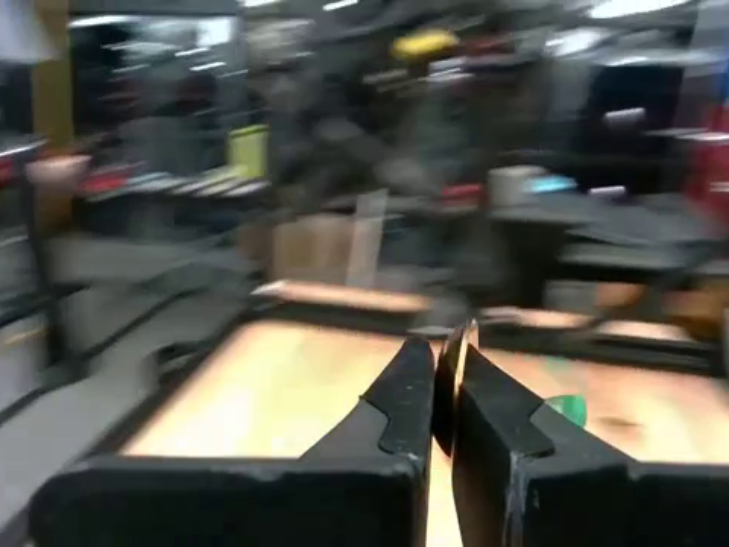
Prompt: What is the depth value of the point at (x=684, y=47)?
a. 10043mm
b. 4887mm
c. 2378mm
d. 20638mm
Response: c

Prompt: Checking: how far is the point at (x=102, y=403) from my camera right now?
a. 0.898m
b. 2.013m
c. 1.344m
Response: b

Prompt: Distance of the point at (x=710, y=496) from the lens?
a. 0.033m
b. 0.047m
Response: a

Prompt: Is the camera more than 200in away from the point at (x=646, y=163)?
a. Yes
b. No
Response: b

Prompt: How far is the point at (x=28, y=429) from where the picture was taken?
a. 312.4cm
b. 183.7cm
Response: b

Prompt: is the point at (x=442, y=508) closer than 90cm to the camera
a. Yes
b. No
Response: a

